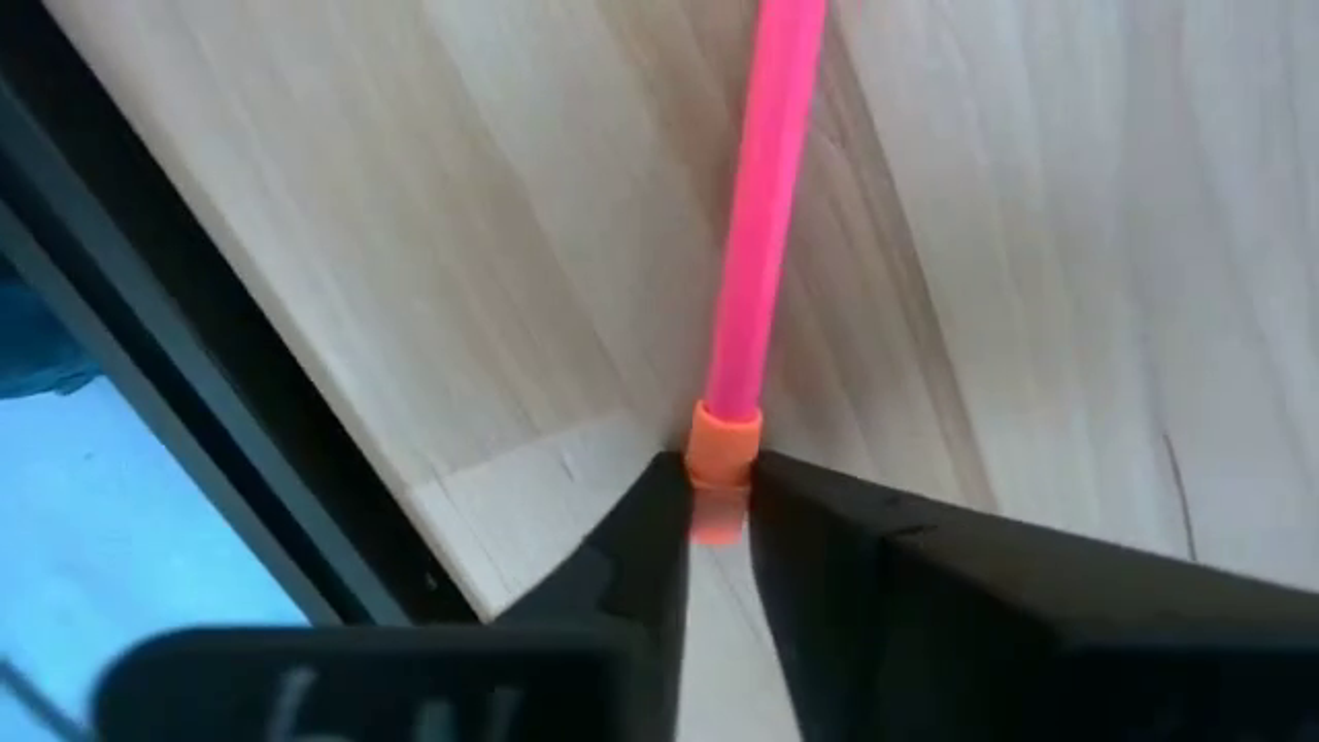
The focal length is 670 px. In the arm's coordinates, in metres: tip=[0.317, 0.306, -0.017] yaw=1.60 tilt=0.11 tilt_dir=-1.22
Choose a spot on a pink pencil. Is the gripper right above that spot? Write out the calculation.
Pink pencil: at (761, 227)
Spot straight below the gripper: (726, 482)
Gap right in the image: about 0.002 m
Gap up in the image: about 0.045 m
Image right, in the arm's axes = (cos(yaw), sin(yaw)) = (cos(1.60), sin(1.60)) = (-0.029, 1.000)
Image up, in the arm's axes = (-sin(yaw), cos(yaw)) = (-1.000, -0.029)
Move = gap right * image right + gap up * image up = 0.002 * (-0.029, 1.000) + 0.045 * (-1.000, -0.029) = (-0.045, 0.001) m
New position = tip + move = (0.317, 0.306) + (-0.045, 0.001) = (0.272, 0.307) m
Length of the move = sqrt((-0.045)^2 + 0.001^2) = 0.045 m
Lined up (within 0.02 m)? 0.045 >= 0.02, so no
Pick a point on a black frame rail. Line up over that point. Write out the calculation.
Black frame rail: at (186, 413)
Spot straight below the gripper: (726, 482)
Gap right in the image: about -0.082 m
Gap up in the image: about 0.014 m
Image right, in the arm's axes = (cos(yaw), sin(yaw)) = (cos(1.60), sin(1.60)) = (-0.029, 1.000)
Image up, in the arm's axes = (-sin(yaw), cos(yaw)) = (-1.000, -0.029)
Move = gap right * image right + gap up * image up = -0.082 * (-0.029, 1.000) + 0.014 * (-1.000, -0.029) = (-0.012, -0.082) m
New position = tip + move = (0.317, 0.306) + (-0.012, -0.082) = (0.305, 0.224) m
Length of the move = sqrt((-0.012)^2 + (-0.082)^2) = 0.083 m
Lined up before the move (within 0.02 m)? 0.083 >= 0.02, so no
